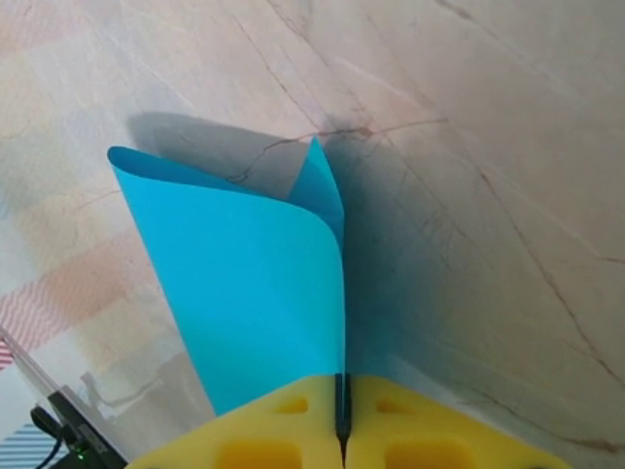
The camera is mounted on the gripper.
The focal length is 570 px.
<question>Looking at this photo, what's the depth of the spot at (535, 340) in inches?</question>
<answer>3.0 in</answer>
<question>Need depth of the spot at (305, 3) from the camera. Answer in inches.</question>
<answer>3.0 in</answer>
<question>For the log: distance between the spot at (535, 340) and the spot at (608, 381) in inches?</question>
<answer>0.4 in</answer>
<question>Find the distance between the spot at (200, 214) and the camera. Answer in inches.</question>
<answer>4.7 in</answer>
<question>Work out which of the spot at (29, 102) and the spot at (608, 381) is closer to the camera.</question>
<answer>the spot at (608, 381)</answer>
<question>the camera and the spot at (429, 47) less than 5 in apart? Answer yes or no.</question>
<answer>yes</answer>
